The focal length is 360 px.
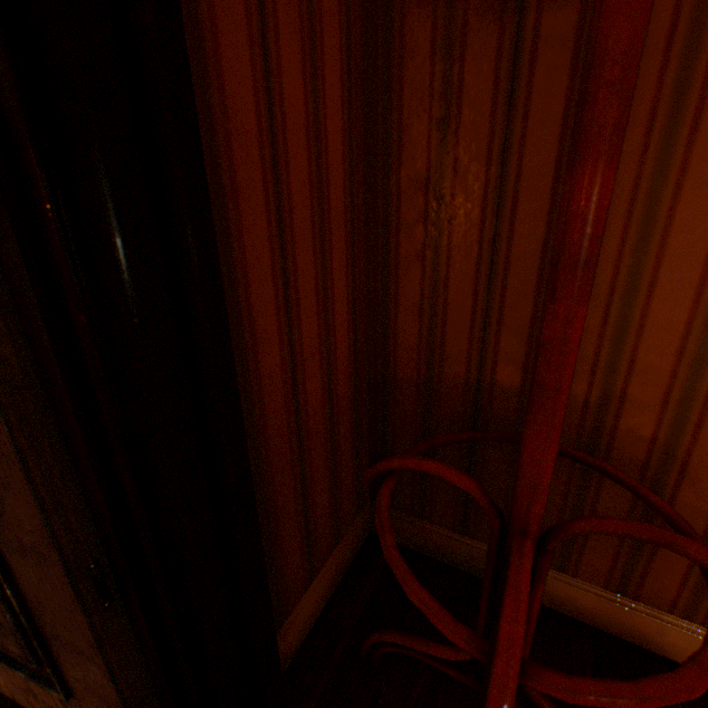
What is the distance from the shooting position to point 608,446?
992mm

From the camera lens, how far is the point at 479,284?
3.34 feet

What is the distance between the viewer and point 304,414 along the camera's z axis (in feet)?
3.21

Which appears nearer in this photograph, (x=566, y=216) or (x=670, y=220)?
(x=566, y=216)

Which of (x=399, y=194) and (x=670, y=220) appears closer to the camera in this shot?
(x=670, y=220)

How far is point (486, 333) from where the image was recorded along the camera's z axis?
1.05m

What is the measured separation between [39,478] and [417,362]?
961 millimetres

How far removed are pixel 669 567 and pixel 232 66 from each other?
5.29 ft

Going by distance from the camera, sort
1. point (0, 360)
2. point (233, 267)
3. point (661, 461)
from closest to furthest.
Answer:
point (0, 360) → point (233, 267) → point (661, 461)

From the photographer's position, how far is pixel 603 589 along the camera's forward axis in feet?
3.72

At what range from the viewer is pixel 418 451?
899mm

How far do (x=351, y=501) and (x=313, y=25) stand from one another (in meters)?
1.40

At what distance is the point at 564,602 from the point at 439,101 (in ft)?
5.23

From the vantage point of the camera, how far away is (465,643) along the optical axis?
1.63ft

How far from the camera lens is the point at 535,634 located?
3.81ft

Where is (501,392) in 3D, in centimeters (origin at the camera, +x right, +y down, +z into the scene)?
(45, 12, 109)

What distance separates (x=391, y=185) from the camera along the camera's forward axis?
105cm

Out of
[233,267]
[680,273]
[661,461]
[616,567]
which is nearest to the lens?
[233,267]

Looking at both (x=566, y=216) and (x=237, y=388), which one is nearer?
(x=566, y=216)

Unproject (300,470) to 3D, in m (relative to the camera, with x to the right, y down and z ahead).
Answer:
(-0.15, 0.33, 1.01)

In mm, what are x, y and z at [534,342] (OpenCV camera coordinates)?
(503, -33, 997)

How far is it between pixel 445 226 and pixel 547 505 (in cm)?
92

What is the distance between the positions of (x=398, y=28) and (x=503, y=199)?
51cm
